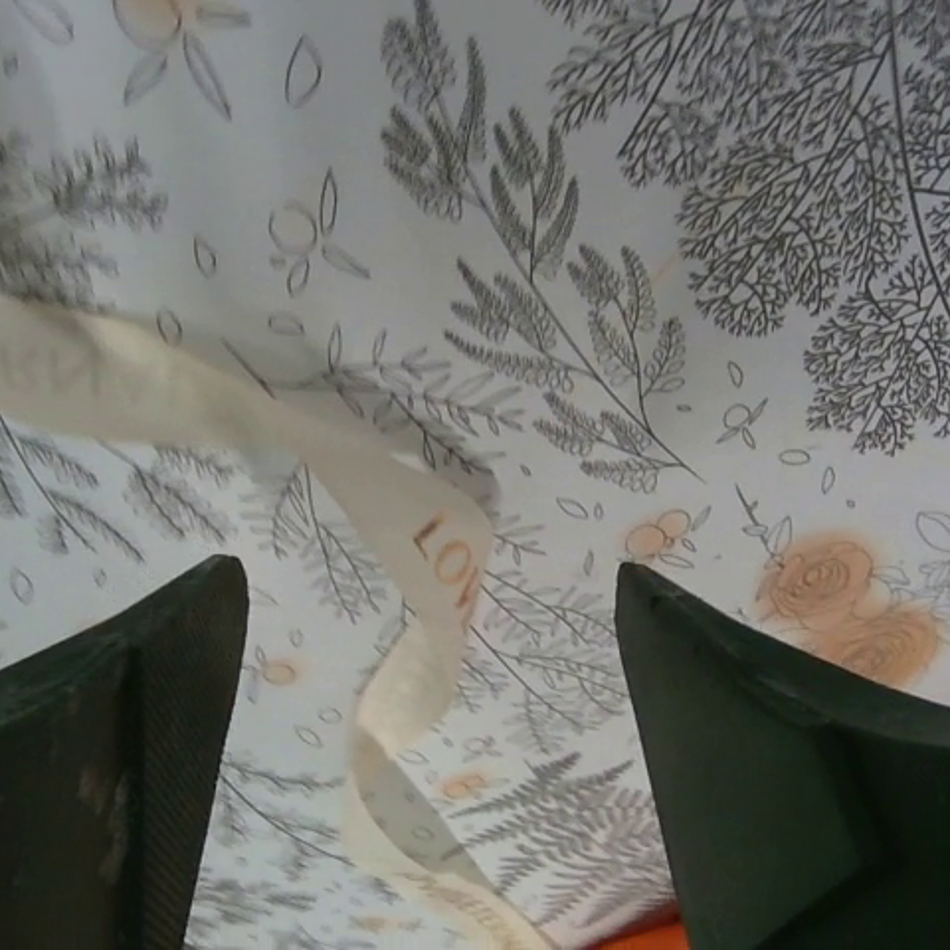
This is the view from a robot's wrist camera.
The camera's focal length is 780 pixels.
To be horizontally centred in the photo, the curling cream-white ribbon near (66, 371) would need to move right.
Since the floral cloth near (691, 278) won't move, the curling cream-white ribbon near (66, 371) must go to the right in the image to meet it.
